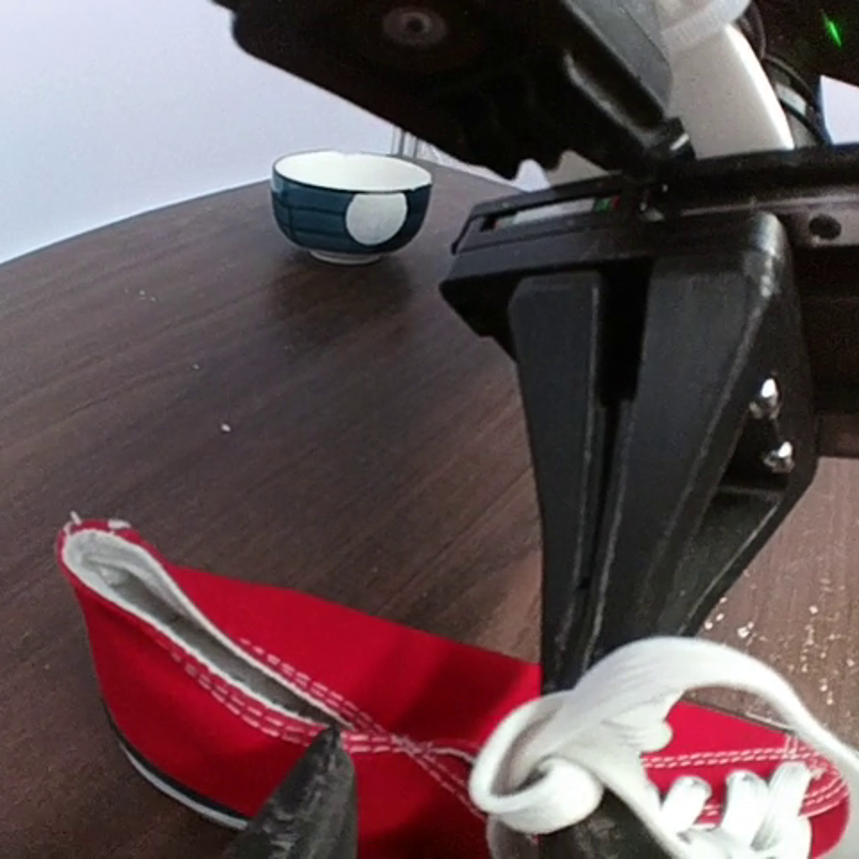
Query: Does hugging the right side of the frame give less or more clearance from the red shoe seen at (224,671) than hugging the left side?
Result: more
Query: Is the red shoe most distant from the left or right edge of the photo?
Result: right
